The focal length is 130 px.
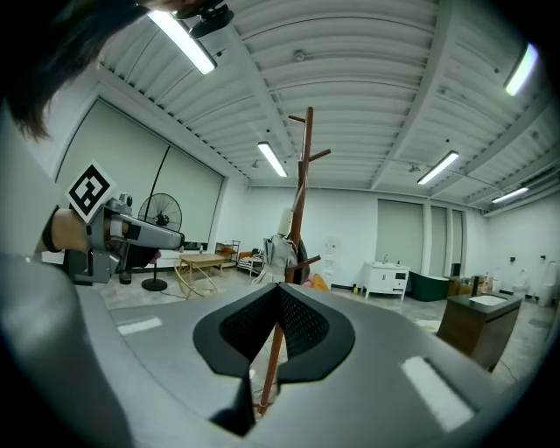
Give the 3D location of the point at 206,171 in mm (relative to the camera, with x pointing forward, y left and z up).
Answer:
(2858, 1818, 1183)

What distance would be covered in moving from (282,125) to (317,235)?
258.0 centimetres

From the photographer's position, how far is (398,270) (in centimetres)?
223.0

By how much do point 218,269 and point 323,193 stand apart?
3.356 m

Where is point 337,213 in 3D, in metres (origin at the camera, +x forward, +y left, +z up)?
(3.270, -1.465, 0.171)

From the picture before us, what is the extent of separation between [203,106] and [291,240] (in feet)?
8.039

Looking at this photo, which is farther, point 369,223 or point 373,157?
point 369,223

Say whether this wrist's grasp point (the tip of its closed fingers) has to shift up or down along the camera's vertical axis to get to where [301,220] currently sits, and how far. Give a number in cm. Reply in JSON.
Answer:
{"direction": "up", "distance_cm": 4.9}

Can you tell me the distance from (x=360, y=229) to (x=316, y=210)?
1.251 m

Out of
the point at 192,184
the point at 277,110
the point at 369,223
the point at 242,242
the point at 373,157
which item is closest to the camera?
the point at 277,110

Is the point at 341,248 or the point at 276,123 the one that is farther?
the point at 341,248

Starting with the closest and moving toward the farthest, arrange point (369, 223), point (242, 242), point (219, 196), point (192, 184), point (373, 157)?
point (373, 157) < point (192, 184) < point (369, 223) < point (219, 196) < point (242, 242)

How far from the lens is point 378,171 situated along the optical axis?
2.370 meters

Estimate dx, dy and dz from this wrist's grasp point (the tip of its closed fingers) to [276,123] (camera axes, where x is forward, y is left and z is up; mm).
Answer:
(1559, 63, 1441)

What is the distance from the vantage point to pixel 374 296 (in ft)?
7.864

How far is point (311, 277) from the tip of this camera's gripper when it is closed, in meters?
0.907

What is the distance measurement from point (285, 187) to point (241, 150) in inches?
66.19

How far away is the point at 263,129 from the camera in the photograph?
1996 millimetres

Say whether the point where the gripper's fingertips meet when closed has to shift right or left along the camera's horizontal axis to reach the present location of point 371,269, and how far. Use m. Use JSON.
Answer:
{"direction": "right", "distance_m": 1.957}

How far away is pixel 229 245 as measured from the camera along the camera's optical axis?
3.447 metres

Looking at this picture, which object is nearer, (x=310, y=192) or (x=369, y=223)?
(x=369, y=223)

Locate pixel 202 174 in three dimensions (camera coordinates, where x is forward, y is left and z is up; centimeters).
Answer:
(279.4, 186.6, 107.6)

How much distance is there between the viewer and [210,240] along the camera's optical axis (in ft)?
10.561

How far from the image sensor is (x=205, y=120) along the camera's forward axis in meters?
1.790

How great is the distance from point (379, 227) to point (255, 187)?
375.5cm

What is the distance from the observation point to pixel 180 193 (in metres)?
2.369

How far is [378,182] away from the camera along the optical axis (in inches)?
99.58
